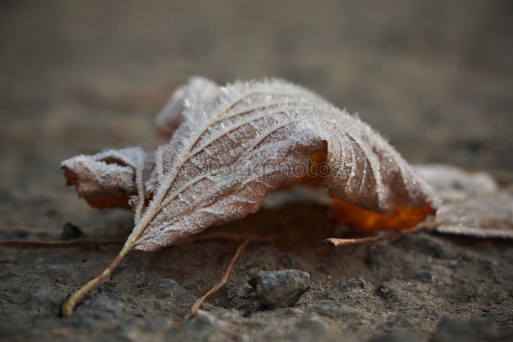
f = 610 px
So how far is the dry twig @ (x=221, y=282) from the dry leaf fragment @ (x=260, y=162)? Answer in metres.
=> 0.021 metres
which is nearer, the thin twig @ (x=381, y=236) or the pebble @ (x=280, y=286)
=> The pebble
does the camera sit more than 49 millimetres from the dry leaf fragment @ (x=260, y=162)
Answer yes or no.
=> Yes
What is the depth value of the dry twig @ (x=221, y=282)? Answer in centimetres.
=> 10.2 centimetres
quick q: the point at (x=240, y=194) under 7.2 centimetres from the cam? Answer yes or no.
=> No
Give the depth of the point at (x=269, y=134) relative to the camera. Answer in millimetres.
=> 104 millimetres
